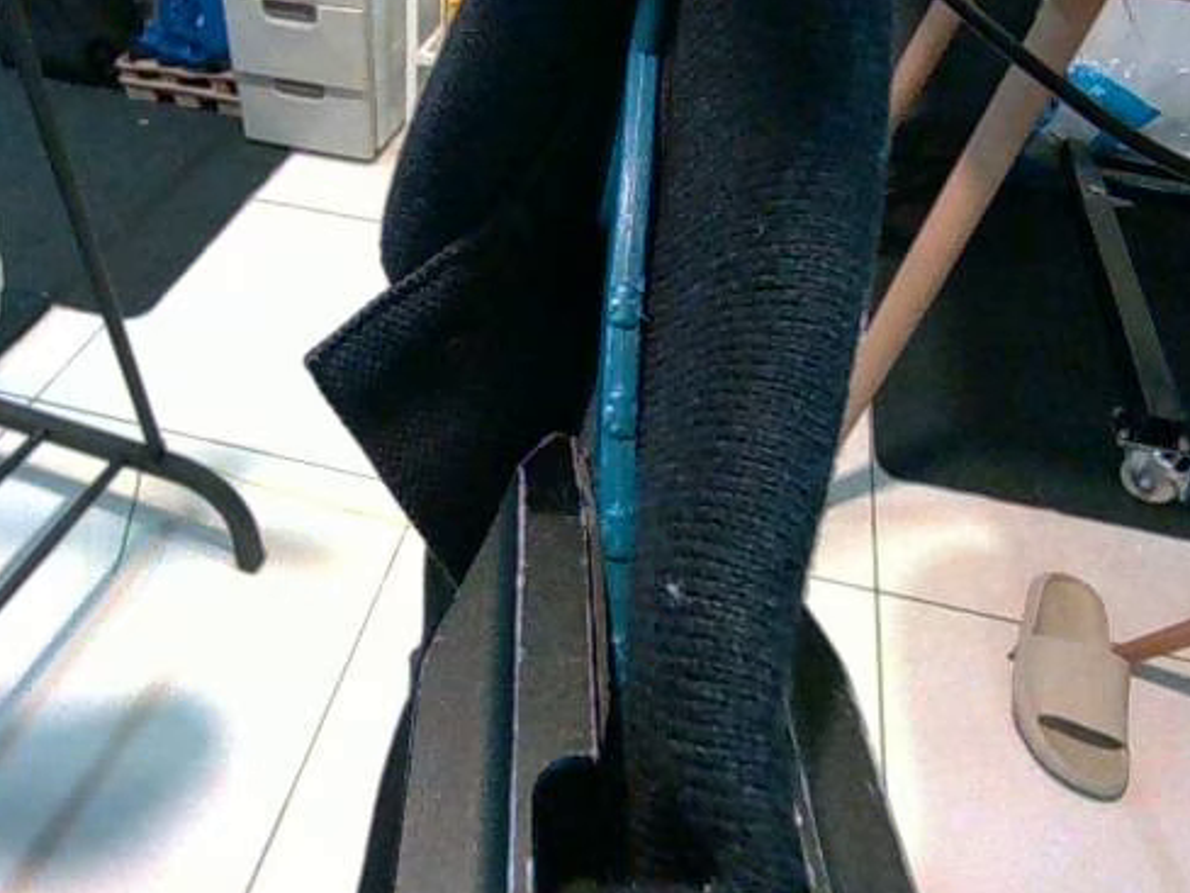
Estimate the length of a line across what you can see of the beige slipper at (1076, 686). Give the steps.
True size ≈ 11.5 cm
Edges: (1013, 685), (1127, 688)
Apparent size = √((1127 - 1013)² + (688 - 685)²) = 114 px
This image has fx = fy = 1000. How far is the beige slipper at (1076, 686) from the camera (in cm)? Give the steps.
Depth = focal length × true size / apparent size = 1000 × 11.5 / 114 = 100.9 cm
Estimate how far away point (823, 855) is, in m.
0.06
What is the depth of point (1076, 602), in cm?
108.1
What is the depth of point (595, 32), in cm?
10.7
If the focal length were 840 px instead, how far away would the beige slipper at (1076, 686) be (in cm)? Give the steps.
Depth = focal length × true size / apparent size = 840 × 11.5 / 114 = 84.7 cm
